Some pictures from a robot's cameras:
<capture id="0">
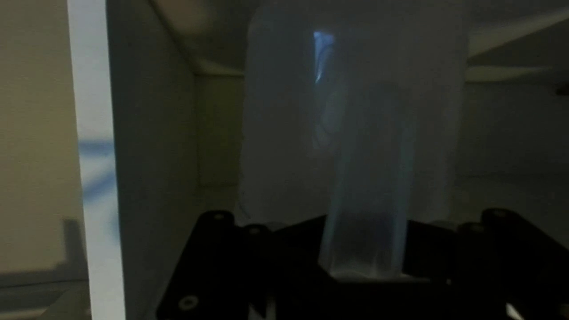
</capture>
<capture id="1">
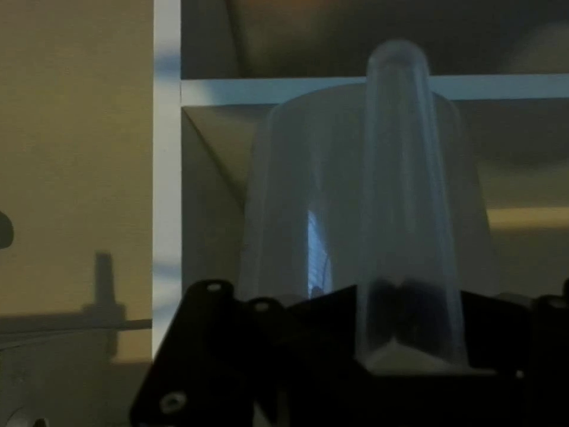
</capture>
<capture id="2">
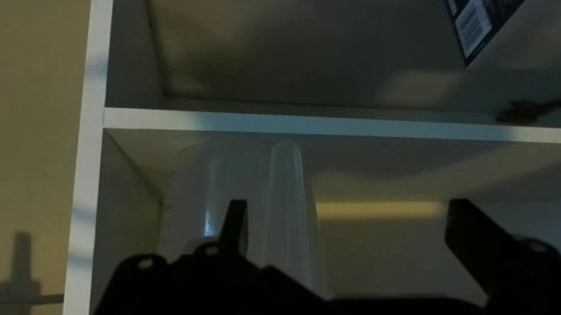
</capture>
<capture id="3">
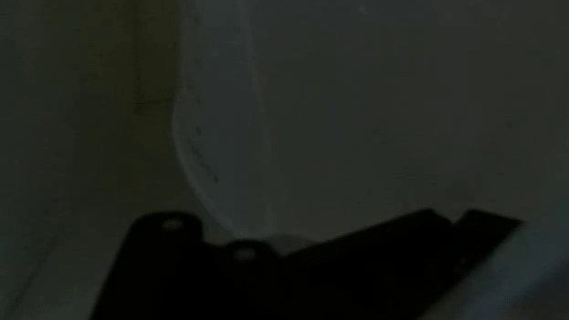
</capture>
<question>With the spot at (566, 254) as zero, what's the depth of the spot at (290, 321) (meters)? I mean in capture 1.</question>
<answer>about -0.441 m</answer>
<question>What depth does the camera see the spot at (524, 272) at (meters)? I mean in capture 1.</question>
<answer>about 0.557 m</answer>
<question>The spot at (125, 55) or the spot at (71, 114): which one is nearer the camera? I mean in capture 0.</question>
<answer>the spot at (125, 55)</answer>
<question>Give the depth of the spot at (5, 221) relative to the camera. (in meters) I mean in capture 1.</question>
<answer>about 0.610 m</answer>
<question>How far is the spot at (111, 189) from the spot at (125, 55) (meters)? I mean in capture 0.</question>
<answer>about 0.066 m</answer>
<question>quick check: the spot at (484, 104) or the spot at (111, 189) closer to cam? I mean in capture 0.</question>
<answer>the spot at (111, 189)</answer>
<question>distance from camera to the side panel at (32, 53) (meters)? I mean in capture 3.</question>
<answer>about 0.221 m</answer>
